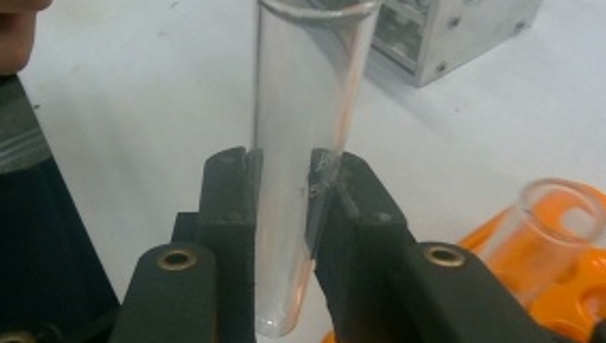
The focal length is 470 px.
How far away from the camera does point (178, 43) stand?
0.34 metres

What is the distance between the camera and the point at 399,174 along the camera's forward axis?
250mm

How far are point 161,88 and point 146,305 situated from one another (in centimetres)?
26.4

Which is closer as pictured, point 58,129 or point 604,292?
point 604,292

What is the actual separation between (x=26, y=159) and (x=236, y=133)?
3.513ft

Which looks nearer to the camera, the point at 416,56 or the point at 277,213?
the point at 277,213

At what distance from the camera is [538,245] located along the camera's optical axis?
0.533 ft

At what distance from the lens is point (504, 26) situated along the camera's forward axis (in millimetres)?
311

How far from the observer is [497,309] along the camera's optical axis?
0.06m

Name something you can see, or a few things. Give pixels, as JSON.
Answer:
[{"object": "glass test tube", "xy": [305, 151]}]

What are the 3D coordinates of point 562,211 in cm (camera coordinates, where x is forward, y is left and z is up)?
(17.4, -9.0, -1.4)

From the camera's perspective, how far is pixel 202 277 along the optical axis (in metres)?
0.07

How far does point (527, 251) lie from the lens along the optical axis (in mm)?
161

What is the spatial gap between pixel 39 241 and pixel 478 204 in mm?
267

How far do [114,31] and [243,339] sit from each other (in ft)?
1.09

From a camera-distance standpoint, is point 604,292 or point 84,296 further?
point 84,296

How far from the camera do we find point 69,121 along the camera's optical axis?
285mm

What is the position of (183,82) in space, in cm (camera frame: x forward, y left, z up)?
(30.6, 8.0, 5.9)
